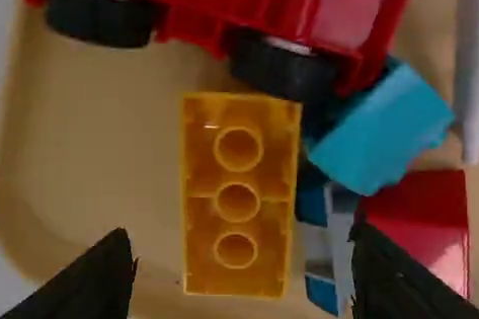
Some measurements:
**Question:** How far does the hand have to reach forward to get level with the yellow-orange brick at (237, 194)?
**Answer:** 0.023 meters

